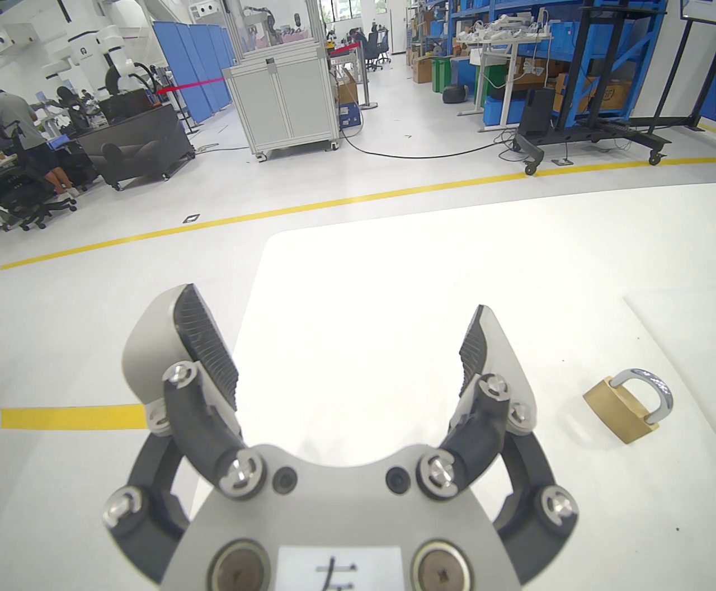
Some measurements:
For the point at (556, 83) versus the point at (609, 44), the deeper object is the point at (556, 83).
The photo places the point at (455, 376) at a depth of 0.25 m.
The camera is separated from the point at (92, 38) by 2.42 m.
The camera is separated from the point at (280, 17) by 2.33 m.
In this image, the depth of the point at (546, 66) is roughly 2.14 m.
The depth at the point at (521, 428) is 0.08 m.
The distance of the point at (521, 428) from the point at (280, 17) is about 3.55 m.
